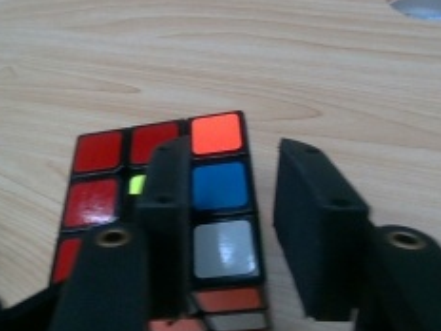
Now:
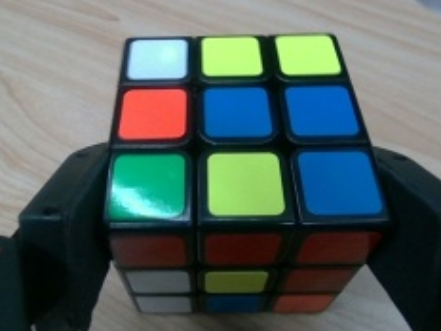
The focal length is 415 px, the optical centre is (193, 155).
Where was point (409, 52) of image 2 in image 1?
[403, 60]
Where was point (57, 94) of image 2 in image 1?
hidden
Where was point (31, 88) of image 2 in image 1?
hidden
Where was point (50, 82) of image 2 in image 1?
hidden
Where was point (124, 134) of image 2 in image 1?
moved
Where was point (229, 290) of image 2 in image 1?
on the gripper
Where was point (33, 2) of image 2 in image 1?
[61, 92]
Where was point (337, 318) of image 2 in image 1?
hidden
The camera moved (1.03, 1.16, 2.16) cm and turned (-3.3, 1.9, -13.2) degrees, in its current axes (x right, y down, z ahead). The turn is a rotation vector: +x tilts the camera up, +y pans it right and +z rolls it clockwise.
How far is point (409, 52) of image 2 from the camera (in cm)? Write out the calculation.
Match in image 1: (403, 60)
Lens distortion: small
Without the rotation = (403, 60) rotated by (3.3, -1.9, 13.2) degrees = (407, 86)
Parallax in y = 86 - 52 = 34 px
Pixels from centre = 86 - 155 = -69 px
Depth = (focal length * move down - pixels from centre * move ahead) / parallax = (415 * 1.16 - (-69) * 2.16) / 34 = (481.4 - (-149.04)) / 34 = 630.44 / 34 = 18.5 cm
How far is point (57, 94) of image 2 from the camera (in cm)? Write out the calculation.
Match in image 1: hidden, so can't triangulate
Depth by eye ≈ 17.6 cm
